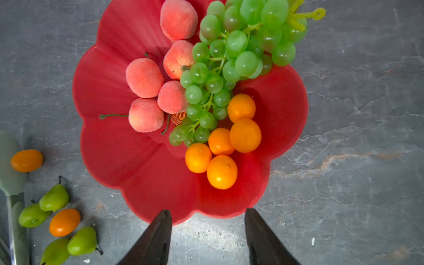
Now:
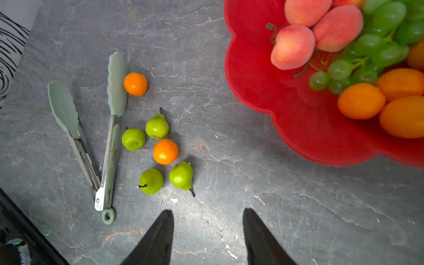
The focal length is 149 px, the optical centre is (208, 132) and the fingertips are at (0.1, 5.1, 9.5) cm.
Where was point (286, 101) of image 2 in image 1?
[152, 161]
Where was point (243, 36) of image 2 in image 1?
[95, 119]
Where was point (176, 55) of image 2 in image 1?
[65, 123]
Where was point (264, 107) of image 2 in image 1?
[116, 184]
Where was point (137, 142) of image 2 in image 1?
[37, 219]
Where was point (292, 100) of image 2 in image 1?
[159, 158]
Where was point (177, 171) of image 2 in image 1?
[73, 242]
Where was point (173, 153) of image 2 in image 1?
[71, 222]
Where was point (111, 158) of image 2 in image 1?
[17, 238]
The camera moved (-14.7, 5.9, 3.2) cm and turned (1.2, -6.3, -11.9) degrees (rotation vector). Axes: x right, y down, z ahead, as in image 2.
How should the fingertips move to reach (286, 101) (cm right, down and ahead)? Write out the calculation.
Match in image 1: (152, 161)
Lens distortion: small
Without the rotation = (152, 161) rotated by (-1.2, 6.3, 11.9) degrees = (165, 153)
Disparity in x = 165 - 286 = -121 px
Pixels from centre = 165 - 208 = -43 px
Depth = (focal length · move right - pixels from centre · move ahead) / disparity = (149 · (-14.7) - (-43) · 3.2) / (-121) = (-2190.3 - (-137.6)) / (-121) = -2052.7 / (-121) = 17.0 cm
Right of the camera ≈ 9.0 cm
Down from the camera ≈ -3.3 cm
Offset = (right, down, depth) - fingertips = (9.0, -3.3, 17.0) - (0.1, 5.1, 9.5) = (8.9, -8.4, 7.5) cm
Between the fingers? no
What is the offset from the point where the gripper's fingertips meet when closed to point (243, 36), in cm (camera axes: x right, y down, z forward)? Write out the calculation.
Match in image 1: (95, 119)
Lens distortion: small
Without the rotation = (95, 119) rotated by (-1.2, 6.3, 11.9) degrees = (123, 103)
Disparity in x = 123 - 243 = -120 px
Pixels from centre = 123 - 208 = -85 px
Depth = (focal length · move right - pixels from centre · move ahead) / disparity = (149 · (-14.7) - (-85) · 3.2) / (-120) = (-2190.3 - (-272)) / (-120) = -1918.3 / (-120) = 16.0 cm
Right of the camera ≈ 3.9 cm
Down from the camera ≈ -9.6 cm
Offset = (right, down, depth) - fingertips = (3.9, -9.6, 16.0) - (0.1, 5.1, 9.5) = (3.8, -14.7, 6.5) cm
Between the fingers? no
